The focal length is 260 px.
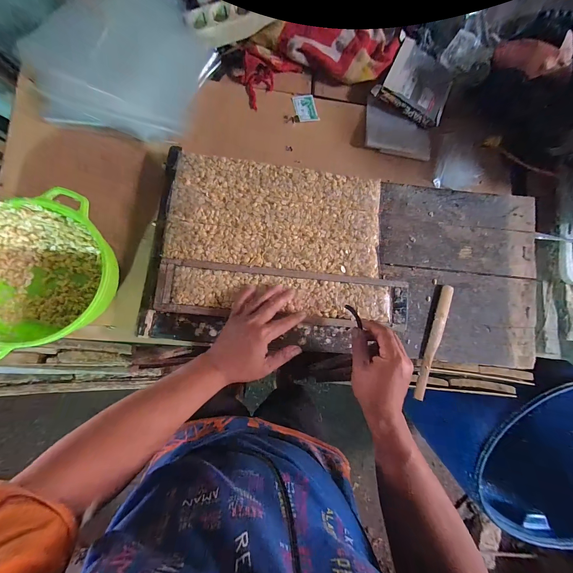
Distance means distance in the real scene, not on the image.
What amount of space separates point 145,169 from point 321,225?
0.346m

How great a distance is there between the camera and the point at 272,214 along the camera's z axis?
1.522 ft

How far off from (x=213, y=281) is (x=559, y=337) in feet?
2.402

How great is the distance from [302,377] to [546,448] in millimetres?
926

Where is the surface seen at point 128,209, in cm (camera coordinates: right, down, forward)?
(-29.1, -14.1, 48.3)

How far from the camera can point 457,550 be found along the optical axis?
0.300 metres

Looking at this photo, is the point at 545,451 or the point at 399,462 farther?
the point at 545,451

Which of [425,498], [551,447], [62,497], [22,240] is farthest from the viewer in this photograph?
[551,447]

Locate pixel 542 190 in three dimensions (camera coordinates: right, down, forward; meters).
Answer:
(0.578, -0.216, 0.594)

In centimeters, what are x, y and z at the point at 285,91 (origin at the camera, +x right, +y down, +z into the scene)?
(-0.2, -41.8, 56.4)

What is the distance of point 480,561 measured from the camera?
296 millimetres

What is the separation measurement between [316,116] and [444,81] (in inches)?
11.88

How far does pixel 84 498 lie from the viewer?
0.263 meters

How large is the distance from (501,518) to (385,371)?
33.56 inches

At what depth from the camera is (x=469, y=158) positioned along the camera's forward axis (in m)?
0.597

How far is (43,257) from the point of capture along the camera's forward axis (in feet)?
1.470

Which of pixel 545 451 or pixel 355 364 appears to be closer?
pixel 355 364

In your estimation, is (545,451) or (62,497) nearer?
(62,497)

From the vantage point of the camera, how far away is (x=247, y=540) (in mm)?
219

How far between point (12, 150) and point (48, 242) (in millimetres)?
187

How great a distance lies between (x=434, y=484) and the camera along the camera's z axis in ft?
1.093

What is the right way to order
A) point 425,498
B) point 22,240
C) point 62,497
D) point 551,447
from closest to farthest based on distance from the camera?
point 62,497
point 425,498
point 22,240
point 551,447

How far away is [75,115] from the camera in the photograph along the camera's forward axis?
495 mm
